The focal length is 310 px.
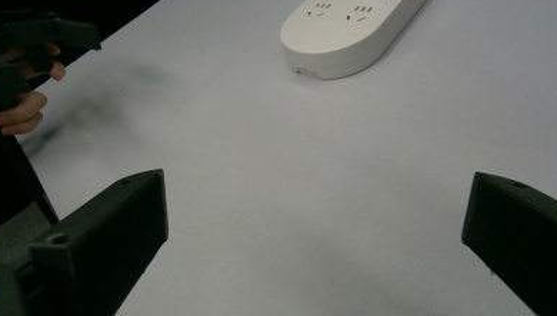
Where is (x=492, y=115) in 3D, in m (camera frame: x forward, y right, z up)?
(0.203, 0.142, 0.029)

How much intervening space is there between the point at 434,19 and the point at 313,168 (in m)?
0.184

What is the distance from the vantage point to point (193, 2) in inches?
19.15

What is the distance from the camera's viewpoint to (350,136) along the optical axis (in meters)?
0.232

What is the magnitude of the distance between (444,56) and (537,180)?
122 mm

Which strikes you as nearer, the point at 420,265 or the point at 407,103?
the point at 420,265

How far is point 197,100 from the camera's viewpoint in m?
0.325

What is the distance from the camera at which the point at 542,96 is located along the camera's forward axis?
19.8 cm

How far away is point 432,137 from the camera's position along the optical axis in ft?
0.683

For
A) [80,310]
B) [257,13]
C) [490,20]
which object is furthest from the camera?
[257,13]

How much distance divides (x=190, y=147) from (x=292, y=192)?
0.380 ft

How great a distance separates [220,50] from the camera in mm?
370

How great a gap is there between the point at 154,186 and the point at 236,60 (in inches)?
11.23

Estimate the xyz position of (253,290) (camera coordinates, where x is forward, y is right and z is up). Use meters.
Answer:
(0.189, -0.015, -0.081)

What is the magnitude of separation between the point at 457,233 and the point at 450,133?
70 mm

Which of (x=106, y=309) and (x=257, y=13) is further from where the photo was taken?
(x=257, y=13)

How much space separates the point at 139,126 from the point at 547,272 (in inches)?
13.49

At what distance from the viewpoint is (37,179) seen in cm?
34.6

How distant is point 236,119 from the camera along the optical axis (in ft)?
0.942

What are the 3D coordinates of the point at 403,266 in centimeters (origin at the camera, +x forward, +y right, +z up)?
(16.9, 6.9, -5.9)

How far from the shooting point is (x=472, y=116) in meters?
0.208

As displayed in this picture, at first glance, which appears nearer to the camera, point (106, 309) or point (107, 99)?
point (106, 309)

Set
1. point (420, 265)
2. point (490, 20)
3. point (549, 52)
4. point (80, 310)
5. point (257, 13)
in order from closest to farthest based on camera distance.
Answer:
point (80, 310)
point (420, 265)
point (549, 52)
point (490, 20)
point (257, 13)
